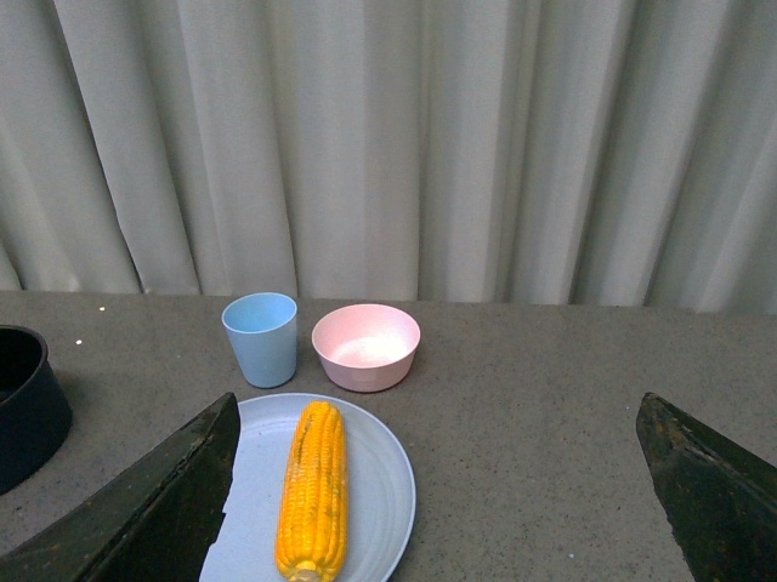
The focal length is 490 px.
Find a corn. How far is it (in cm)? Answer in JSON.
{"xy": [311, 540], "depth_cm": 32.2}
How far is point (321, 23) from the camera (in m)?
0.51
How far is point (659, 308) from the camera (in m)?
0.67
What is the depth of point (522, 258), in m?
0.69
